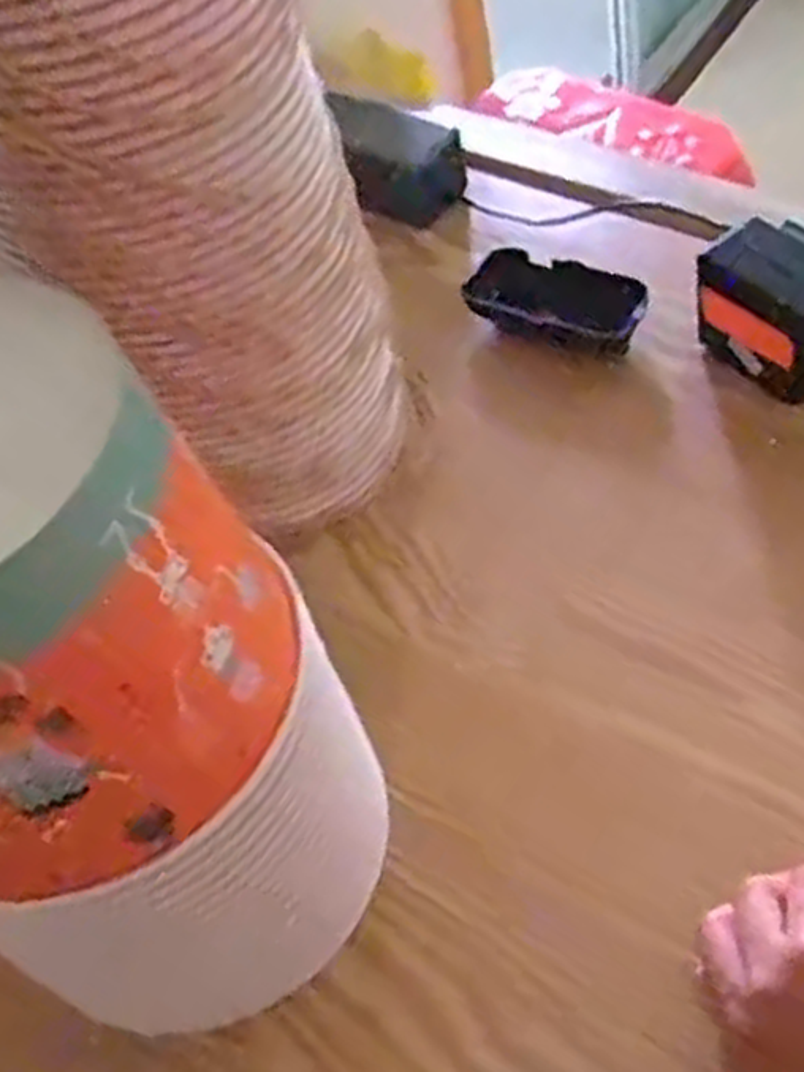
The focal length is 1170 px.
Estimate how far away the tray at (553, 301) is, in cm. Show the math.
Opposite edges: (464, 281), (641, 320)
Physical size ≈ 10.8 cm
Size in pixels = √((641 − 464)² + (320 − 281)²) = 181 px
Depth = focal length × physical size / size in pixels = 1170 × 10.8 / 181 = 69.8 cm
